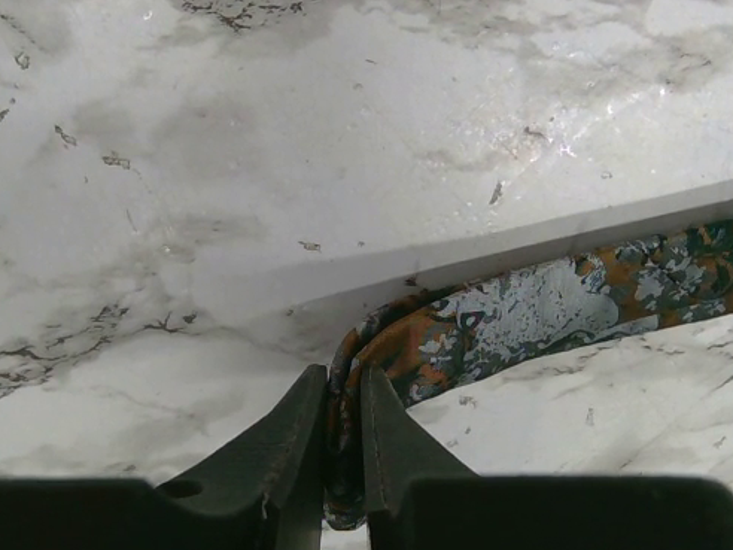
The z-distance from the camera to the surface at (587, 301) is 17 cm.
In camera coordinates, the surface at (723, 459) has a depth of 25 cm.
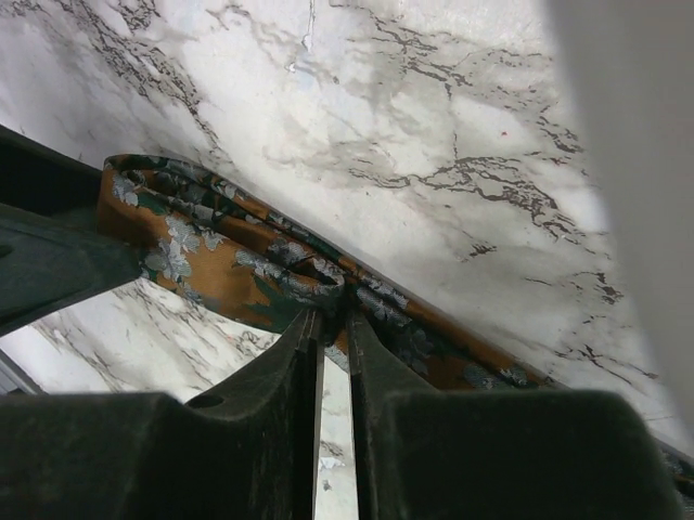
The z-distance from the camera to the surface at (315, 186) is 15 cm.
In camera coordinates, the surface at (332, 42) has a depth of 13 cm.
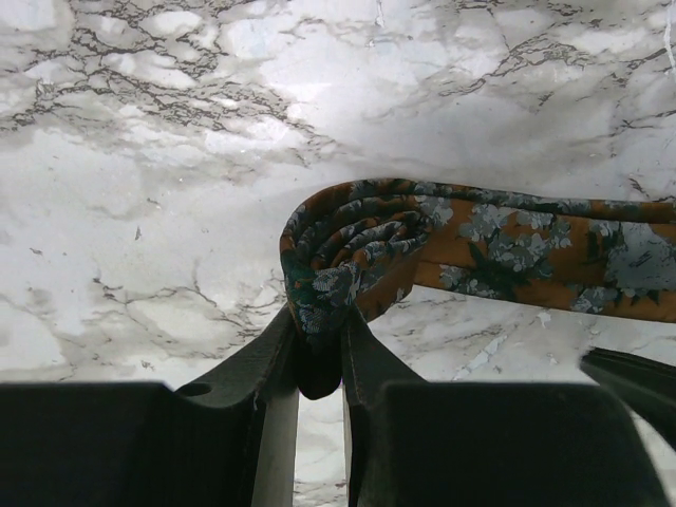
The z-distance from the camera to the surface at (493, 126) is 19 cm.
In camera coordinates, the surface at (121, 332) has a depth of 23 cm.
